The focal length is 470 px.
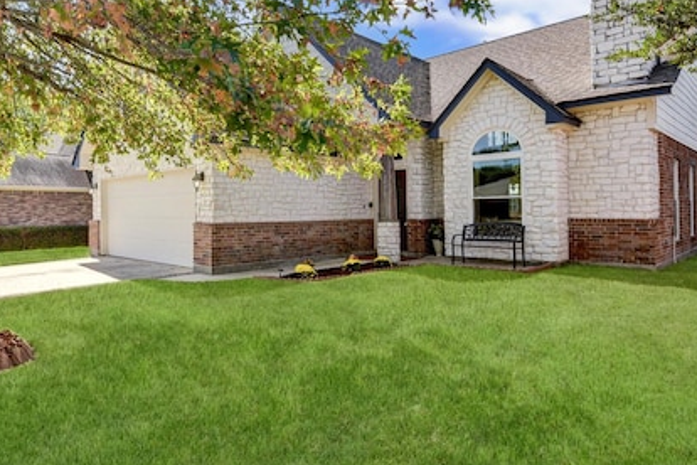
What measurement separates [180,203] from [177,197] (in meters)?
0.20

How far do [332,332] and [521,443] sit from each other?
274 centimetres

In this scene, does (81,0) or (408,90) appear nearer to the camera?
(81,0)

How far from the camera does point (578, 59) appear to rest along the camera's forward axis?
41.5 feet

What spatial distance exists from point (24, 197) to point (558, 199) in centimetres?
2085

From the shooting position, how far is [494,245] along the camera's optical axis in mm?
11665

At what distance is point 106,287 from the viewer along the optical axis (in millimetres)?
8508

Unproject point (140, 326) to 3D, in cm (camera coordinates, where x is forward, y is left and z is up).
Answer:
(578, 267, -119)

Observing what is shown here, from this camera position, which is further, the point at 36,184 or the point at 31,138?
the point at 36,184

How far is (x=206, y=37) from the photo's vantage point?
9.34 ft

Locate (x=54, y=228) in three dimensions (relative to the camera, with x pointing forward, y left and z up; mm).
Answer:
(17793, 12004, 169)

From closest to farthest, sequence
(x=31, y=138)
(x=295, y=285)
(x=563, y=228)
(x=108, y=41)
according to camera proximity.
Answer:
1. (x=108, y=41)
2. (x=31, y=138)
3. (x=295, y=285)
4. (x=563, y=228)

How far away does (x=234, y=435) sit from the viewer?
127 inches

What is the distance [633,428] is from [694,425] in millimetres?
424

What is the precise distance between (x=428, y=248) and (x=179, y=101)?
29.1ft

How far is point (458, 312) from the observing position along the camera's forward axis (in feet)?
21.7

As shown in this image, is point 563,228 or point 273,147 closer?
point 273,147

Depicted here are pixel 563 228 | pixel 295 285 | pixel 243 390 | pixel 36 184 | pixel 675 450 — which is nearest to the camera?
pixel 675 450

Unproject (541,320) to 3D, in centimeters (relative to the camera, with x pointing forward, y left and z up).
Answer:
(622, -231, -106)

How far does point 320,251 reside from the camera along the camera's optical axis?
12.9 meters

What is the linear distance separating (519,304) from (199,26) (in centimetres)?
571

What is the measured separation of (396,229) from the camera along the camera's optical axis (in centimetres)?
1172

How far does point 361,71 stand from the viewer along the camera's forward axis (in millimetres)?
3682
